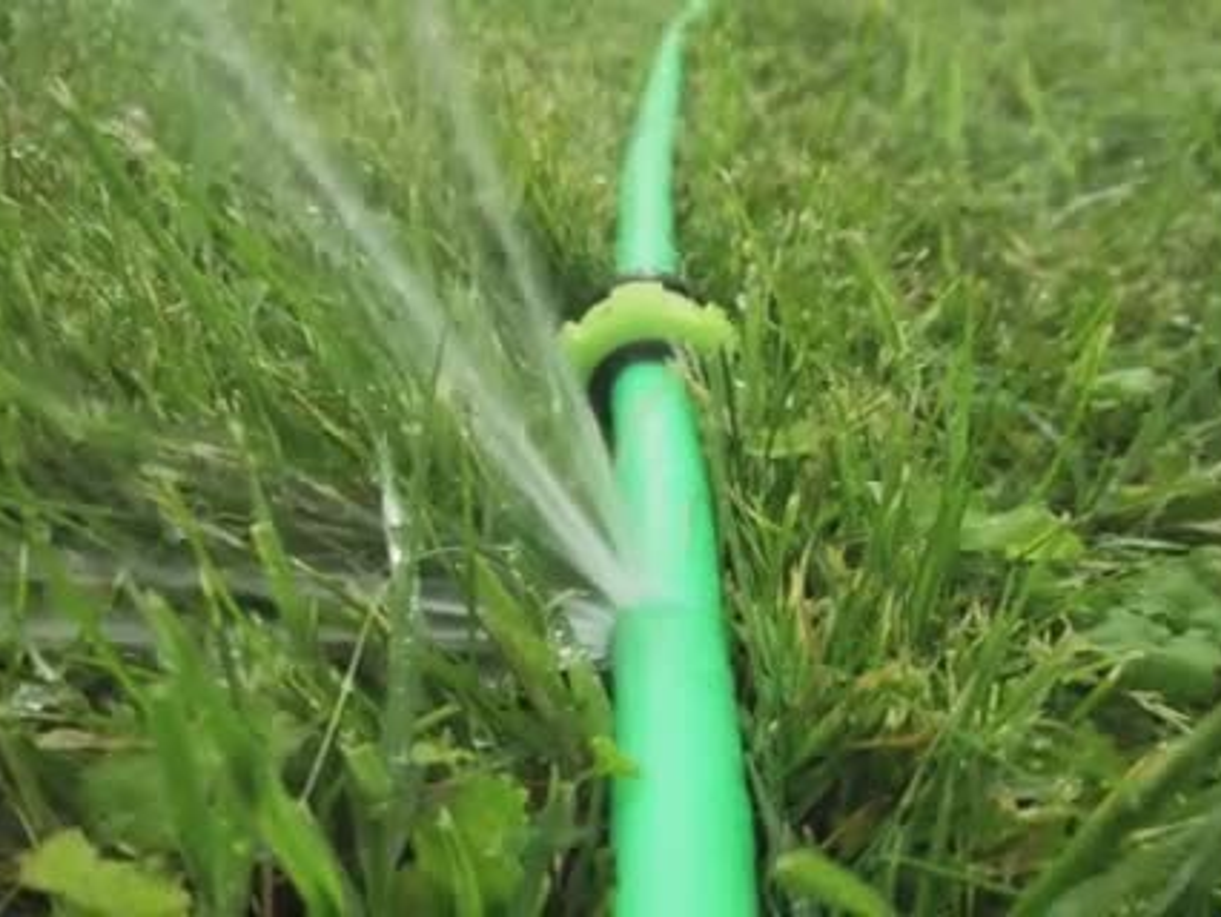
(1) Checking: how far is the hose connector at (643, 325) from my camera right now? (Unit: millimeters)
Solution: 697 millimeters.
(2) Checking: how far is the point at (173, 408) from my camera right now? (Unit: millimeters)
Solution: 627 millimeters.
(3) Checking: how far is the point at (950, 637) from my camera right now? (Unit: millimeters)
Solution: 601 millimeters.
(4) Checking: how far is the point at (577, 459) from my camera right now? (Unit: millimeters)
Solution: 656 millimeters.
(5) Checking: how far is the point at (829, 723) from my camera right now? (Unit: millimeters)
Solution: 575 millimeters.
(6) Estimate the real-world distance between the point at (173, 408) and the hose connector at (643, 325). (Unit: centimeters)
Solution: roughly 13.6 centimeters
